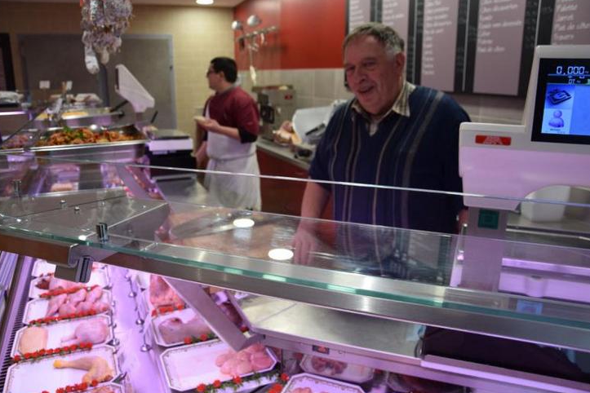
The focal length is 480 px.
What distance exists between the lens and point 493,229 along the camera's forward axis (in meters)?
1.27

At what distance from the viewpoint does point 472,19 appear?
3.35m

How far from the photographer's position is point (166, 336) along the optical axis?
194cm

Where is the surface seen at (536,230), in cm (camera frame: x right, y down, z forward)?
(73, 10, 144)

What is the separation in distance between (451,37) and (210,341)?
2830mm

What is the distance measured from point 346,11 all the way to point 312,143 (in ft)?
4.56

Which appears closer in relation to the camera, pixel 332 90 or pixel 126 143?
pixel 126 143

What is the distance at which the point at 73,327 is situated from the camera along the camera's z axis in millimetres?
2057

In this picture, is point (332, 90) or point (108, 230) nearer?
point (108, 230)

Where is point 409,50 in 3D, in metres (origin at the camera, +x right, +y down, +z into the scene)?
(0.96, -1.24, 4.04)

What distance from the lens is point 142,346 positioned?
1.94 m

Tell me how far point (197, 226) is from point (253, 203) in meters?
3.48

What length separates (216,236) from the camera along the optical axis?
132cm

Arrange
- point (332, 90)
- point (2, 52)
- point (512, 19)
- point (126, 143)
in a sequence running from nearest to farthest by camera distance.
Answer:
point (512, 19)
point (126, 143)
point (332, 90)
point (2, 52)

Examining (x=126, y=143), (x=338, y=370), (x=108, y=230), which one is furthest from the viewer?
(x=126, y=143)

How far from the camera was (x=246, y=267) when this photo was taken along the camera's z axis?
41.6 inches

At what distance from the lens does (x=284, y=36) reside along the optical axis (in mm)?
6577

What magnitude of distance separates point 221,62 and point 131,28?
5.53 metres

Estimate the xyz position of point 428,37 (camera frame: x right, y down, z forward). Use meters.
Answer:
(1.06, -1.27, 3.81)

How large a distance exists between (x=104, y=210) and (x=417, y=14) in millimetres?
3289

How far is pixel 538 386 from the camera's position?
1.17m

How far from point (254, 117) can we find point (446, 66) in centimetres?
181

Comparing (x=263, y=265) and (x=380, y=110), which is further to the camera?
(x=380, y=110)
